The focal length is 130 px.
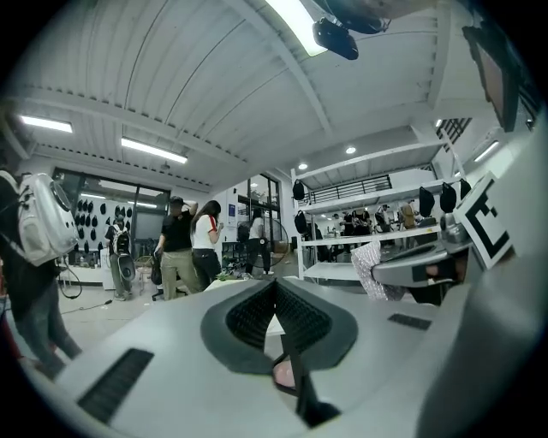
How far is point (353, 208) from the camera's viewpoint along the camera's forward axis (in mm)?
1707

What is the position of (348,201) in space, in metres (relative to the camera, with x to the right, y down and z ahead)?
(0.790, -0.148, 1.229)

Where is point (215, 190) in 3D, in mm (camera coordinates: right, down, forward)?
(-1825, -803, 3858)

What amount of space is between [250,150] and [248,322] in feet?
9.31

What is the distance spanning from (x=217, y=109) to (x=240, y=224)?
12.516 ft

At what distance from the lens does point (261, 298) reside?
3.30 inches

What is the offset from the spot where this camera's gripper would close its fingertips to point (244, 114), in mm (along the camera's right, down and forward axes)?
(-431, -1564, 1497)

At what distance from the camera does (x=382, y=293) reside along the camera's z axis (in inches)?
5.16

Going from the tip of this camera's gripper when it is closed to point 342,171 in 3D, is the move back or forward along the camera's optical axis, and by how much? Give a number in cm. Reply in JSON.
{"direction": "forward", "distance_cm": 138.8}

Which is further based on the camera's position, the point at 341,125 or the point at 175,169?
the point at 175,169

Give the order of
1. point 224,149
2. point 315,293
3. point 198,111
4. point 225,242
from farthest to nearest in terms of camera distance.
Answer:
point 225,242
point 224,149
point 198,111
point 315,293

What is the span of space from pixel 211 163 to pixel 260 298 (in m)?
3.24

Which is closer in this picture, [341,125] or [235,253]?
[341,125]

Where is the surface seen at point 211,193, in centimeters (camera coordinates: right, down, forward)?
(-201.1, -71.2, 393.8)

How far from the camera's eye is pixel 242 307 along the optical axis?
0.07m

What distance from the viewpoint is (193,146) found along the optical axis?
1.86m

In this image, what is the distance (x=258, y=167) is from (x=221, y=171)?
1.01 meters

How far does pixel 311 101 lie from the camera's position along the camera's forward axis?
1272 millimetres

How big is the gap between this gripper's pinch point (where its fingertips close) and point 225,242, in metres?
4.20

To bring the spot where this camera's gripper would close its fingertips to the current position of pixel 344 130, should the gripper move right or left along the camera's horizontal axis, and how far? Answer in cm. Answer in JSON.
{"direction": "right", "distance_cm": 119.1}

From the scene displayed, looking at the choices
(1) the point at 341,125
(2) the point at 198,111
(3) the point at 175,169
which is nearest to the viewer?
(2) the point at 198,111

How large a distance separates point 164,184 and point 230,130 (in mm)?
2405

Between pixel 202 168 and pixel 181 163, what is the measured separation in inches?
20.95

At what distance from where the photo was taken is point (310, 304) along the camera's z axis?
6.4 cm

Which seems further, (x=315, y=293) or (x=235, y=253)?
(x=235, y=253)

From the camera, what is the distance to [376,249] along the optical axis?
0.529 feet

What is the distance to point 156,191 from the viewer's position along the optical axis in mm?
2762
